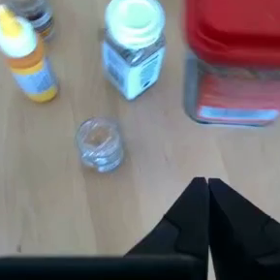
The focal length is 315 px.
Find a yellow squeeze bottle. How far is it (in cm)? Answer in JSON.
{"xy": [26, 58], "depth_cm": 24.7}
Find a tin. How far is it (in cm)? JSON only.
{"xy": [278, 45], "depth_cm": 7.7}
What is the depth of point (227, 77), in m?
0.09
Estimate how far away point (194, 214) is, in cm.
7.6
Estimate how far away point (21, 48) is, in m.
0.24
